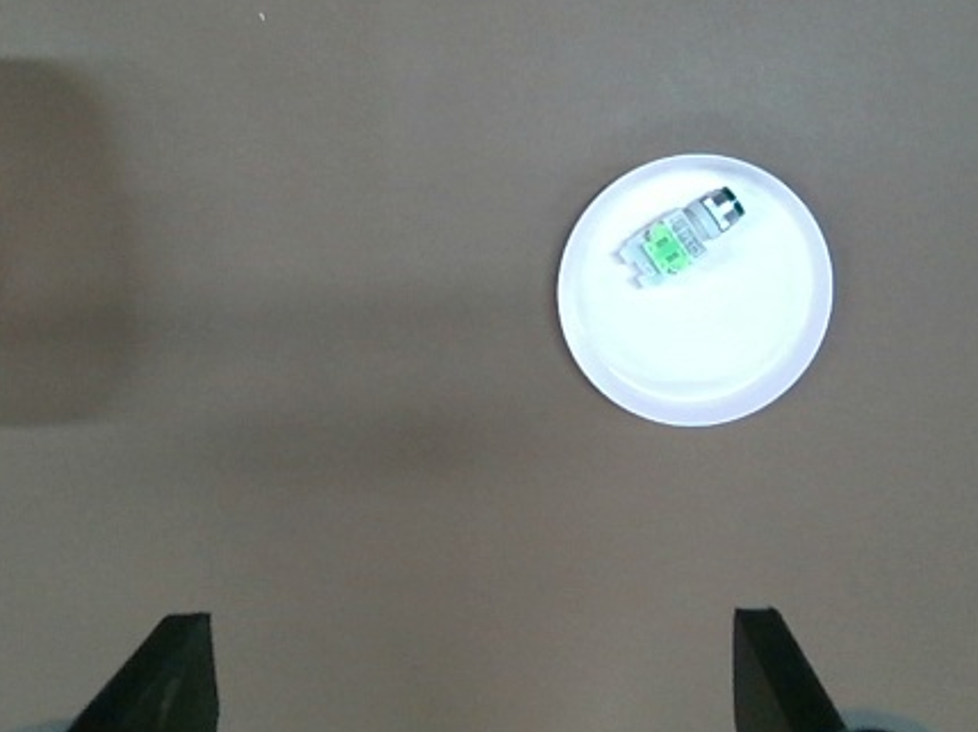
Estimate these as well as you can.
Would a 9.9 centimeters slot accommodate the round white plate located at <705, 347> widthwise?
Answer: no
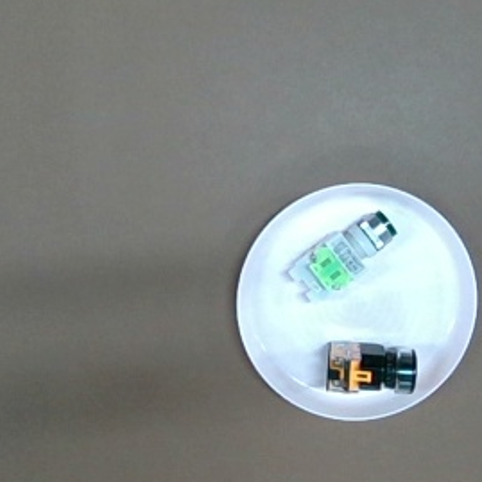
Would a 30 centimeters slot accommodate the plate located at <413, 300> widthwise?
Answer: yes
